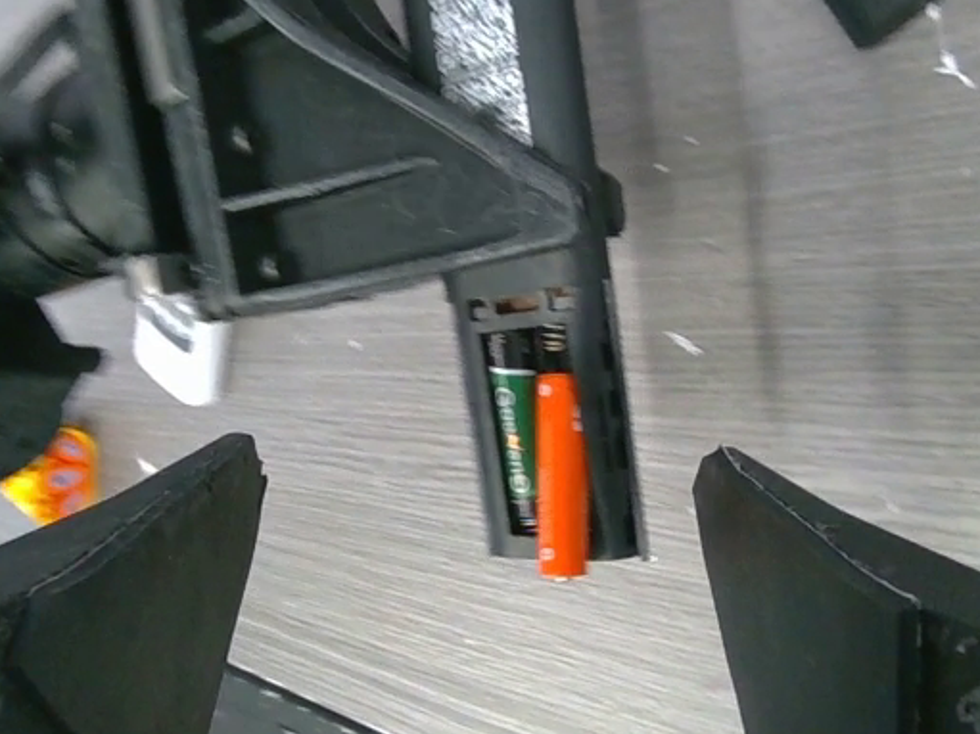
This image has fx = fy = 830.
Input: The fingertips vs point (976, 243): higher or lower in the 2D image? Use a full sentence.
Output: The fingertips are lower in the 2D image.
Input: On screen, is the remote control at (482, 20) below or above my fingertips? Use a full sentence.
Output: The remote control at (482, 20) appears above the fingertips in the picture.
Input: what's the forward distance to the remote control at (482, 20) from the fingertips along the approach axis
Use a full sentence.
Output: The remaining forward travel before the fingers are even with the remote control at (482, 20) is 82 millimetres.
